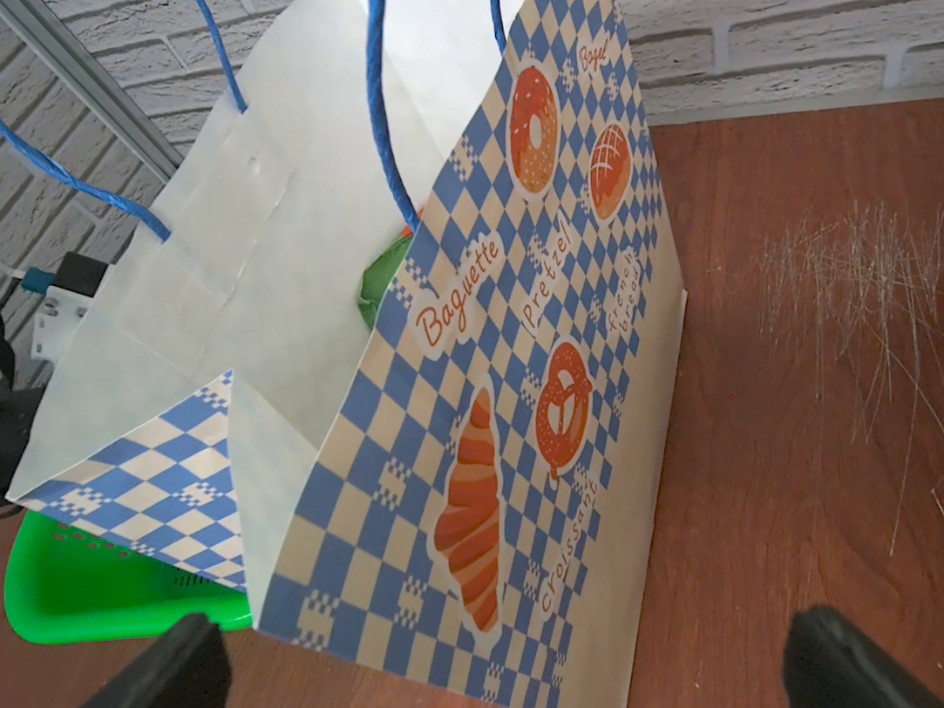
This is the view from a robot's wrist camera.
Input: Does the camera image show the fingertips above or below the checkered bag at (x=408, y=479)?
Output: The fingertips appear below the checkered bag at (x=408, y=479) in the camera image.
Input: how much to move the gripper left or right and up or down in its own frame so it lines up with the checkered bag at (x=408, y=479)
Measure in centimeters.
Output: Move the gripper 3.0 cm left and 2.3 cm down.
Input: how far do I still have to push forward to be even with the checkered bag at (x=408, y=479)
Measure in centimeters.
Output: Around 6.3 cm to go.
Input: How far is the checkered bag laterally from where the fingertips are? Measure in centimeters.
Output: 3.0 cm left, more or less.
